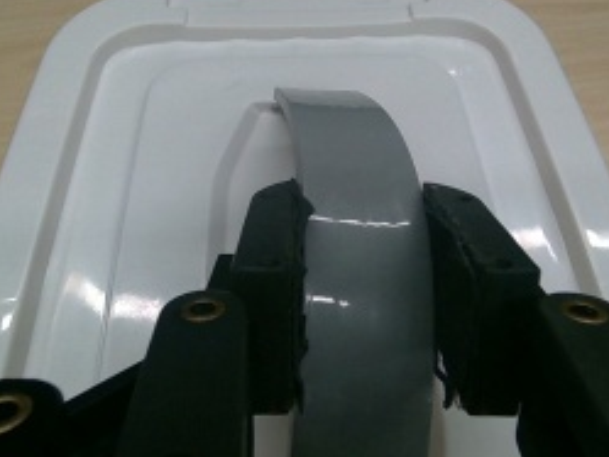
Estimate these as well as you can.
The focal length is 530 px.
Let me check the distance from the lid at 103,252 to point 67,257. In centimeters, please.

Roughly 1.3 centimeters.

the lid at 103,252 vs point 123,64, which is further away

Point 123,64 is farther.

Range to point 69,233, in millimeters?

212 millimeters or so.

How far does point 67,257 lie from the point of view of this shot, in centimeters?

It's 20.7 centimeters away.

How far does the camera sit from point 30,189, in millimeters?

Estimated at 215 millimeters.

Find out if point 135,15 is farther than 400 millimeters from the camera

no

